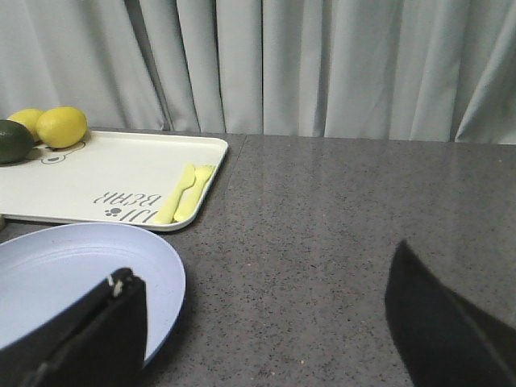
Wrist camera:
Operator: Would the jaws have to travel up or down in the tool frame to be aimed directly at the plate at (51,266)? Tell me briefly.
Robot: Go down.
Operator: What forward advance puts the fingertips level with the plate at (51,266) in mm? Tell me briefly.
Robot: 256 mm in the pointing direction.
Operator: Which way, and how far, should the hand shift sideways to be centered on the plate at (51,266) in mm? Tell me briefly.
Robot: Roughly 215 mm left.
